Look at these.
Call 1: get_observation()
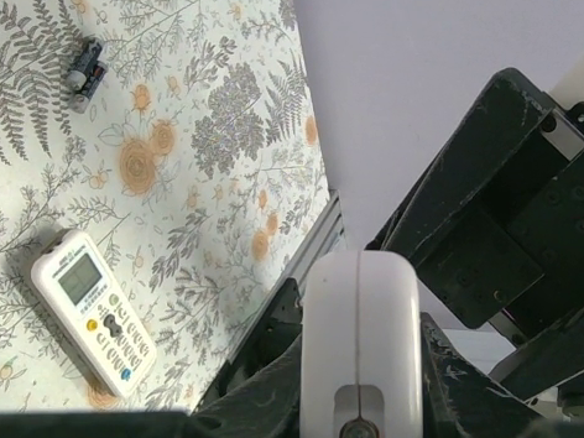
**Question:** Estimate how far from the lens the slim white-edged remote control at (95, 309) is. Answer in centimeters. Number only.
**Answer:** 38.9

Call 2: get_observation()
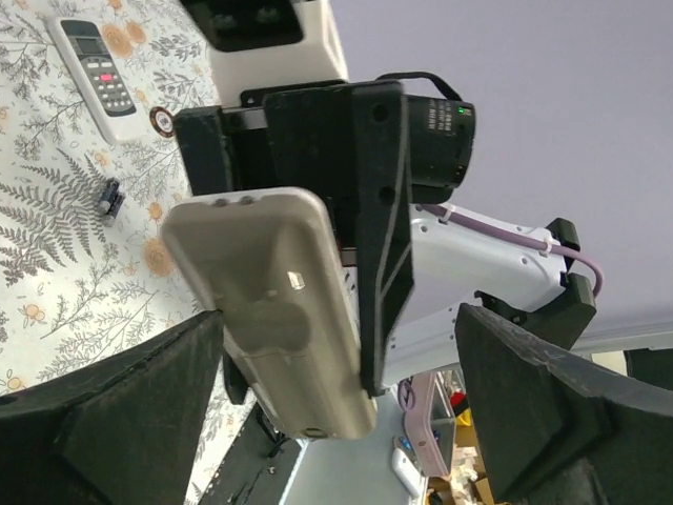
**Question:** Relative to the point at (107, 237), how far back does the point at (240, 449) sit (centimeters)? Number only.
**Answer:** 9.3

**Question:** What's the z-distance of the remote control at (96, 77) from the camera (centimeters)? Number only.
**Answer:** 48.6

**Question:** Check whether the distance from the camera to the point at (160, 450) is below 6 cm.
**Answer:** No.

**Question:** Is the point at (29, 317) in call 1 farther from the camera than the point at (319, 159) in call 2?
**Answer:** Yes.

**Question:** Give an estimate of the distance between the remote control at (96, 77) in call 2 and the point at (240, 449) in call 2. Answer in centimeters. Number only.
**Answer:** 46.3

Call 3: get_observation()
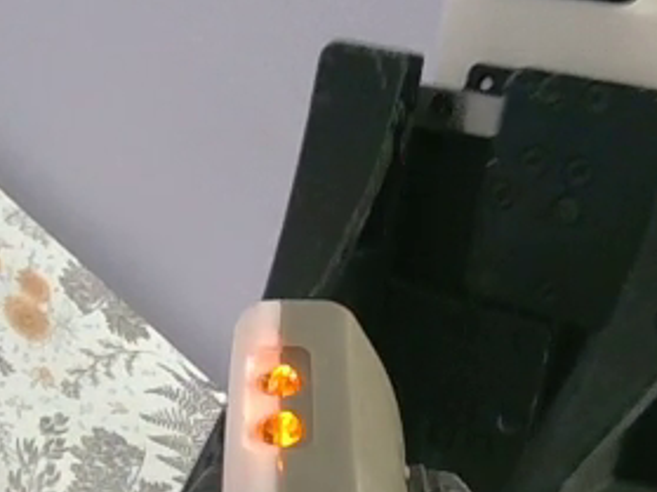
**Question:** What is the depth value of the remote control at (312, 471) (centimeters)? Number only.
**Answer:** 10.8

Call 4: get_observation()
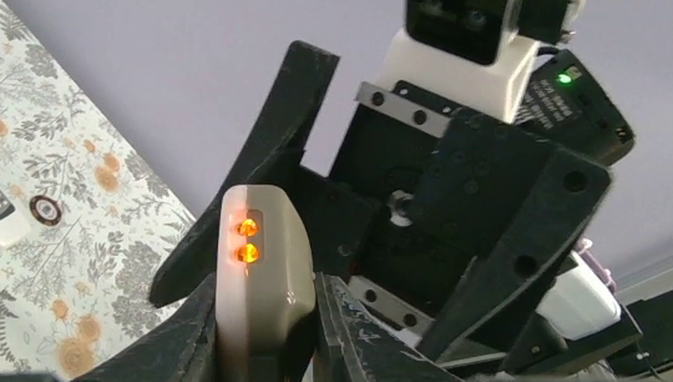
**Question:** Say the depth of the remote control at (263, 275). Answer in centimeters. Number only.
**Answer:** 10.9

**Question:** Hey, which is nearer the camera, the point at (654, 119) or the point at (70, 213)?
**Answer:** point at (70, 213)

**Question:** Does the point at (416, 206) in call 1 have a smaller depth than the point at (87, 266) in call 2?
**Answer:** Yes.

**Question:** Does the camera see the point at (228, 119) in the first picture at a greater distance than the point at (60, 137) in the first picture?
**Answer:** Yes.

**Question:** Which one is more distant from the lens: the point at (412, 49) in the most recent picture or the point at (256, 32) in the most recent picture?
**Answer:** point at (256, 32) in the most recent picture

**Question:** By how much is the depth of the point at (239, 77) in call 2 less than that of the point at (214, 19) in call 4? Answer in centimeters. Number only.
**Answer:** 56.5

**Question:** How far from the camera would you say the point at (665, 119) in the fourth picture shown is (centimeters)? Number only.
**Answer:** 79.2

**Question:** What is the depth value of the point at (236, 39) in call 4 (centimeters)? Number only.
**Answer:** 77.6

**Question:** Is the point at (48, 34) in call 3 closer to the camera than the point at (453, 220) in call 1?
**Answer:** No.

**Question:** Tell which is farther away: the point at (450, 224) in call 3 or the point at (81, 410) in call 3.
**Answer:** point at (81, 410) in call 3

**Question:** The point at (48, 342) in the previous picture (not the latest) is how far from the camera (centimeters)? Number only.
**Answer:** 75.0

